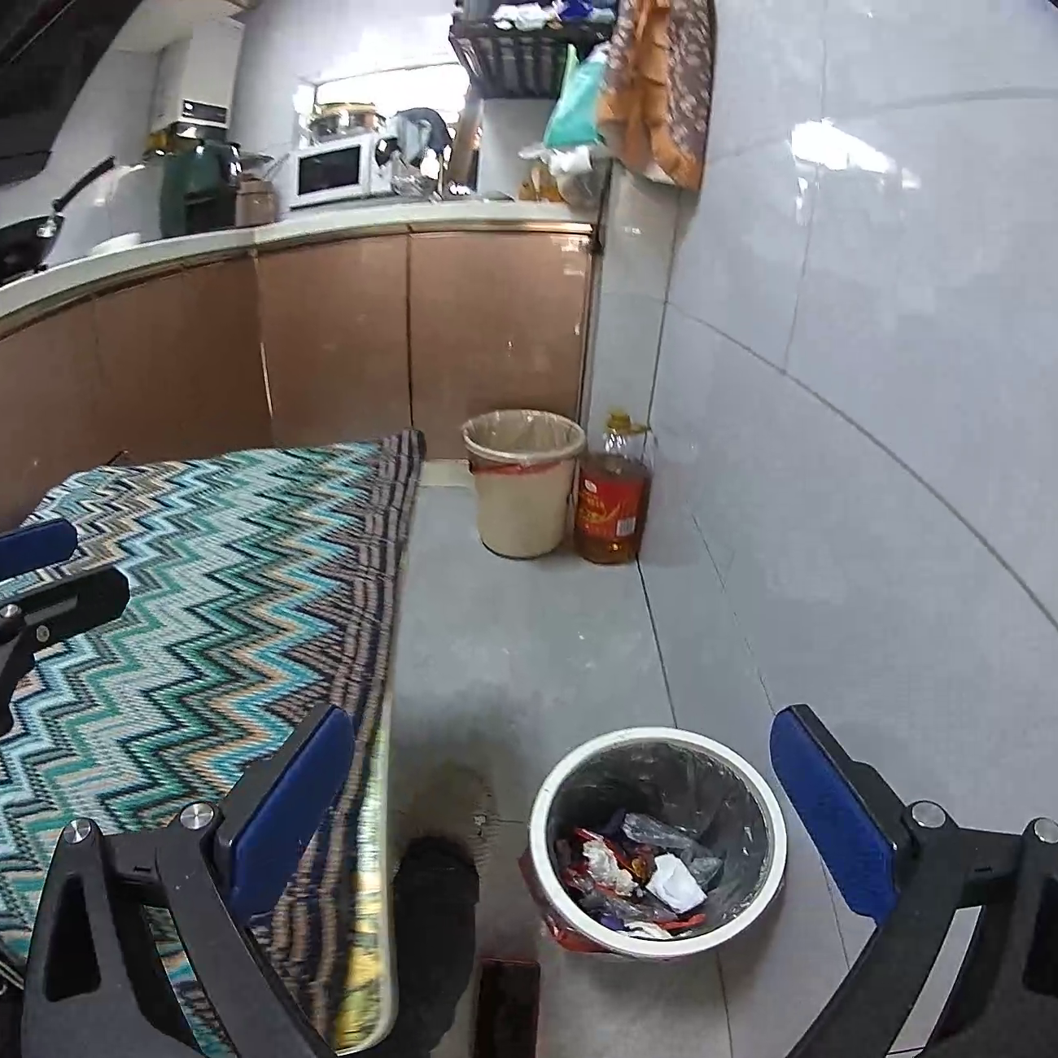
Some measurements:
Prompt: For a two-finger grasp, how wide is the beige bin seen at column 518, row 526?
(A) 21.1 centimetres
(B) 14.0 centimetres
Response: A

Prompt: Estimate how far from the lens the beige bin seen at column 518, row 526 is.
(A) 189.3 centimetres
(B) 111.6 centimetres
Response: B

Prompt: The oil bottle seen at column 613, row 472 or the white bucket seen at column 631, row 740: which one is nearer the camera?
(A) the oil bottle
(B) the white bucket
Response: B

Prompt: What's the distance between the white bucket seen at column 631, row 740 and the oil bottle seen at column 613, row 472?
(A) 140.7 centimetres
(B) 68.9 centimetres
Response: B

